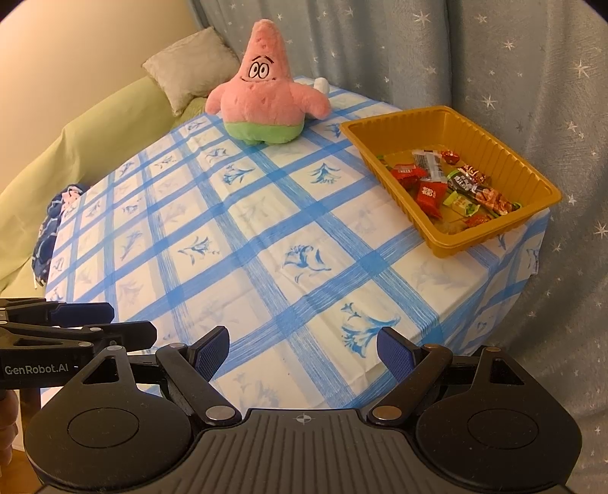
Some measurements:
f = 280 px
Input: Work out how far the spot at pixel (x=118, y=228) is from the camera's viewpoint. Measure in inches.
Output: 18.8
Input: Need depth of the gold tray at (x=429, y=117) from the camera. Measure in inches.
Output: 15.8
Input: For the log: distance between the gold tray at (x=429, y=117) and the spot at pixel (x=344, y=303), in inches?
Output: 13.9
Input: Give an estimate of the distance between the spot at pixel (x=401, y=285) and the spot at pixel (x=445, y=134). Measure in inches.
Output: 12.2
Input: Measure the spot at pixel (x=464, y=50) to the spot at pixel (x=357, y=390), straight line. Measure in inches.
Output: 23.2
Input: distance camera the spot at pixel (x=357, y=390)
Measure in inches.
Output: 9.2
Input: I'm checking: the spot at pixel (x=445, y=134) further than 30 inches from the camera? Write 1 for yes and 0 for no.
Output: 0
